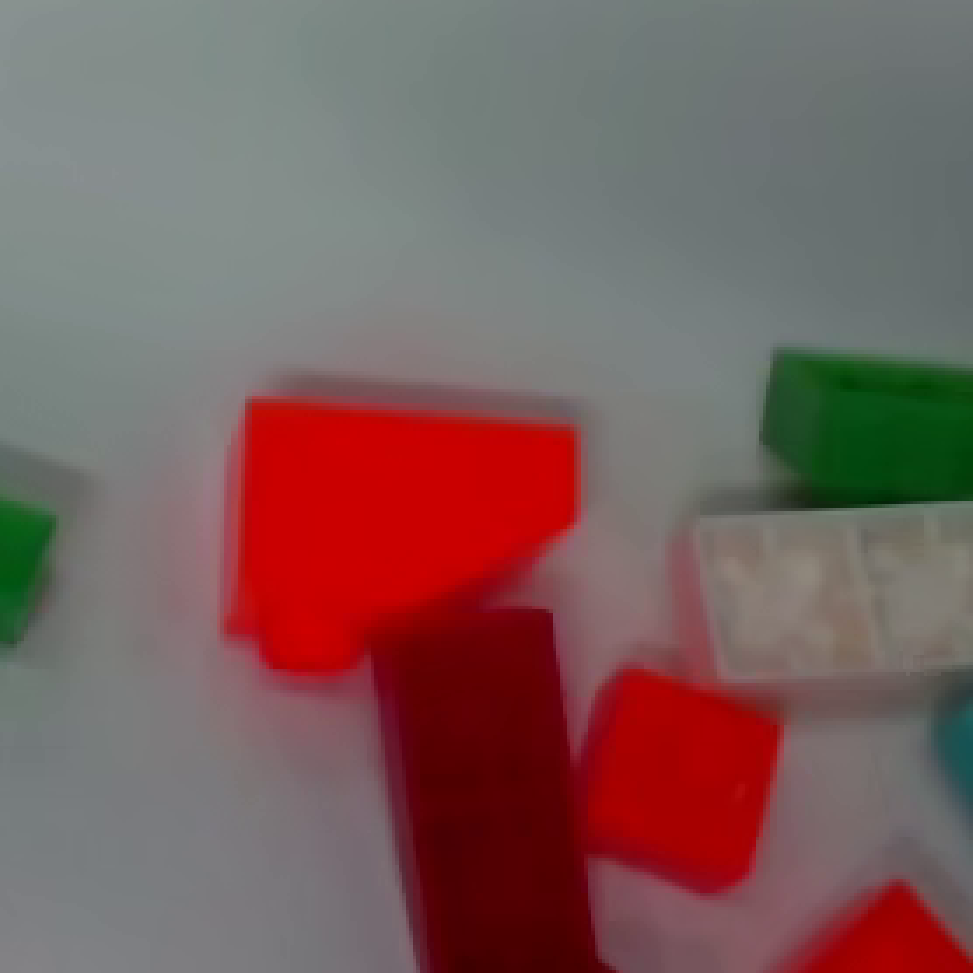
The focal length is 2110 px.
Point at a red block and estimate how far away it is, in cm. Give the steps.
Location: (680, 761)
Edges: (587, 749), (765, 812)
Apparent size = √((765 - 587)² + (812 - 749)²) = 189 px
True size ≈ 1.7 cm
Distance = focal length × true size / apparent size = 2110 × 1.7 / 189 = 19.0 cm
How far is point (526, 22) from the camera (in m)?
0.230
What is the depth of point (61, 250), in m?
0.215
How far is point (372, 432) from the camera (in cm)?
20.1
